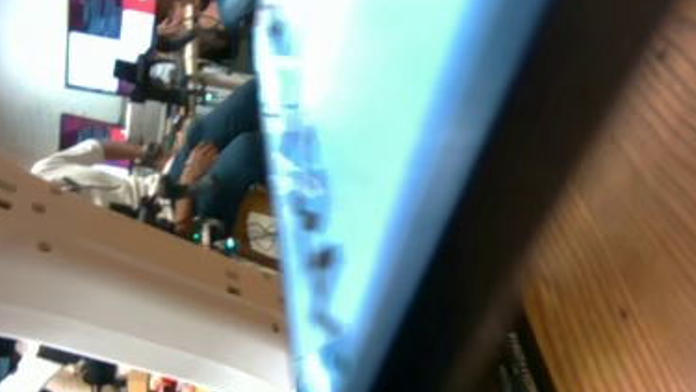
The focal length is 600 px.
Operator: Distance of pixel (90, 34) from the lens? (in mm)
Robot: 3212 mm
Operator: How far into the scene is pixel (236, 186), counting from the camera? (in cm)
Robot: 202.4 cm
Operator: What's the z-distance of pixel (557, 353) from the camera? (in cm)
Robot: 38.4 cm
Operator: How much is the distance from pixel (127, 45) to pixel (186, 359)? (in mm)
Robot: 3274 mm
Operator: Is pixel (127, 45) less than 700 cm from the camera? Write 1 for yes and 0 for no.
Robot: 1
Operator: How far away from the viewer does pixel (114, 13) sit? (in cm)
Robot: 318.6 cm
